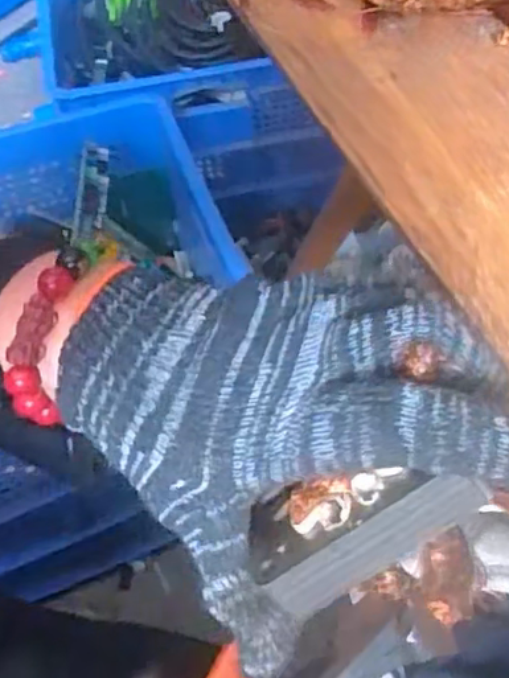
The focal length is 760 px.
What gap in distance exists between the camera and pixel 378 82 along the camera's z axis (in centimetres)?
40.6

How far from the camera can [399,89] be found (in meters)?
0.404

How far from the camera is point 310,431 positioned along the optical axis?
238mm

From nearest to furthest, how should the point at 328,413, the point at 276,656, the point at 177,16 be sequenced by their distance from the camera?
1. the point at 328,413
2. the point at 276,656
3. the point at 177,16

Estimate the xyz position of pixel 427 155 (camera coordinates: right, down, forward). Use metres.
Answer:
(0.088, -0.094, 0.374)

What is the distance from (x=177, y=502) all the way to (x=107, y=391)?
0.044 metres

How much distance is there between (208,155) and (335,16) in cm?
69.4

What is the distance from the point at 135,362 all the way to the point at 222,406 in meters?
0.036

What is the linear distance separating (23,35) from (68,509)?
1066mm

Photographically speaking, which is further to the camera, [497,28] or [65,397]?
[497,28]

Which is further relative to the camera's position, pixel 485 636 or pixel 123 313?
pixel 485 636

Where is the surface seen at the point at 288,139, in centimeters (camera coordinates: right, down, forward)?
(5.1, -29.5, 109.4)

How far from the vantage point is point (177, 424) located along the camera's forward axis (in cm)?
25.3

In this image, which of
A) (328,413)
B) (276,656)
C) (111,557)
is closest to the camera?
(328,413)

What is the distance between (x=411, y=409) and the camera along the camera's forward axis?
228mm

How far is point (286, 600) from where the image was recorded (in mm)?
254

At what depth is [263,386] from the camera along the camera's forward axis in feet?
0.820

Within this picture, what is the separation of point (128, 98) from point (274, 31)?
1.835ft

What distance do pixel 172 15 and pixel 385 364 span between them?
1113 mm

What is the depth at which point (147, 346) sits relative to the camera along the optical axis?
0.870 ft

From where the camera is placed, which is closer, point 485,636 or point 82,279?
point 82,279

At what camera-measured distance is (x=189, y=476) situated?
259 mm

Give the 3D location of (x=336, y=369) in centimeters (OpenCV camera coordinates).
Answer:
(2.7, 1.0, 25.2)
